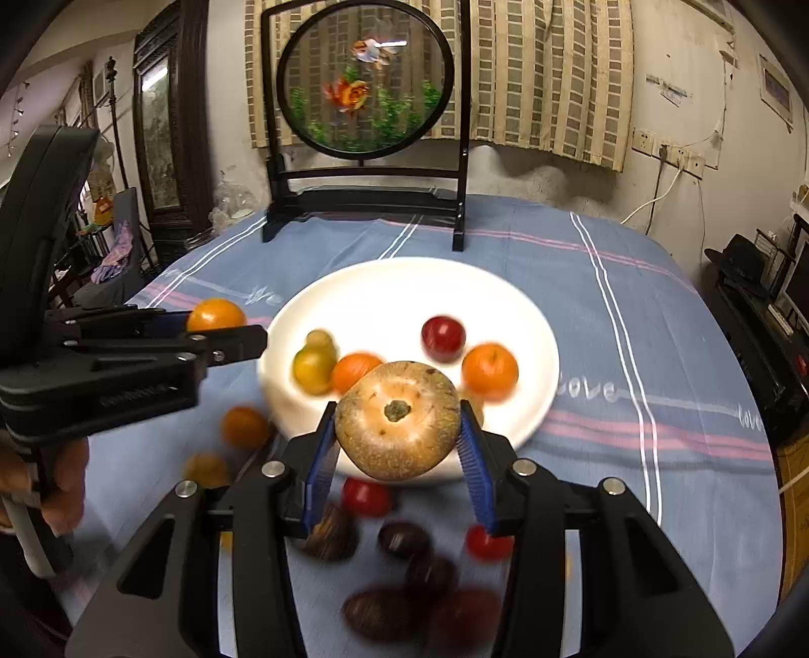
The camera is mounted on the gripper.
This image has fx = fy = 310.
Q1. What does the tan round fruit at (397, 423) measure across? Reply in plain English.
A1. Around 4.3 cm across.

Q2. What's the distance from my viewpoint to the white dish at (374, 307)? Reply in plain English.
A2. Around 32.9 cm.

